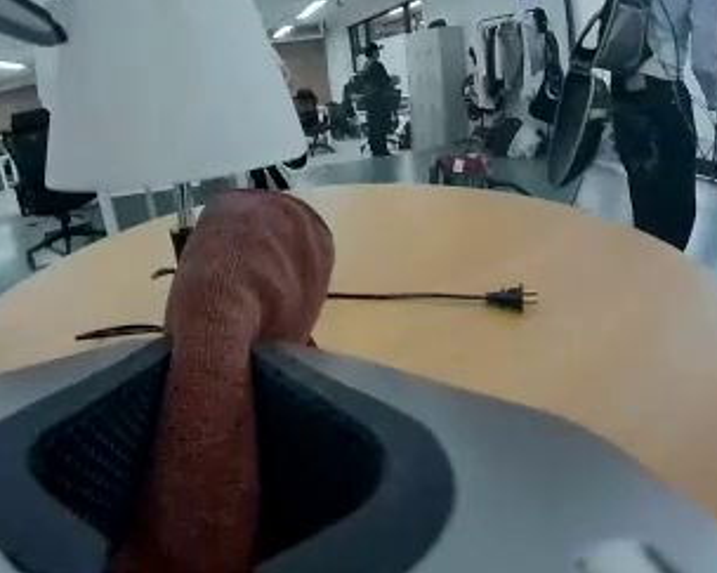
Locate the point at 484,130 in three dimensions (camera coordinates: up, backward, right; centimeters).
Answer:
(173.3, -418.8, 160.6)

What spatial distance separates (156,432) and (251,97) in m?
0.180

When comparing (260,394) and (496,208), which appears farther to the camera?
(496,208)

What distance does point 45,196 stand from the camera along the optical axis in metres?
1.928

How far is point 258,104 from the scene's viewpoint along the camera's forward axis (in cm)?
18.8

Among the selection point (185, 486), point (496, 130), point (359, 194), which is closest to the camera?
point (185, 486)

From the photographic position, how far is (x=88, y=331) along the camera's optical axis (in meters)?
0.360

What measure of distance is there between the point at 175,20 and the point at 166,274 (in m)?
0.416

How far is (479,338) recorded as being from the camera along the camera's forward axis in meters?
0.397

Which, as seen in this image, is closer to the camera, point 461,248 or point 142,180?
point 142,180

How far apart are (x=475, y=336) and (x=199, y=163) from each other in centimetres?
32.9

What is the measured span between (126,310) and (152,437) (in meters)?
0.395

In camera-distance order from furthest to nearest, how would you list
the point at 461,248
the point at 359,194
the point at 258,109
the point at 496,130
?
the point at 496,130, the point at 359,194, the point at 461,248, the point at 258,109

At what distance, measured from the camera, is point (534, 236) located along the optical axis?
1.915 feet

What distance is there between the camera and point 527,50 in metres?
3.269

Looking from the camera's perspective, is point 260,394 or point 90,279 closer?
point 260,394

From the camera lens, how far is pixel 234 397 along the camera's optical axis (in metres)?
0.097

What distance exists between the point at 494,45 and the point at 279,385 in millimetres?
4600

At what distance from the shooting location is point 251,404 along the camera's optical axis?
0.101 metres

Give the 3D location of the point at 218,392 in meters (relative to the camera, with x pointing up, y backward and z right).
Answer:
(-0.031, -0.095, -0.036)

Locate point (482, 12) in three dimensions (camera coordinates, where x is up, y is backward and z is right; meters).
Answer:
(3.077, -3.691, 1.780)

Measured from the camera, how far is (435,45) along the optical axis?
4.061 meters

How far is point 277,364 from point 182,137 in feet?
0.449
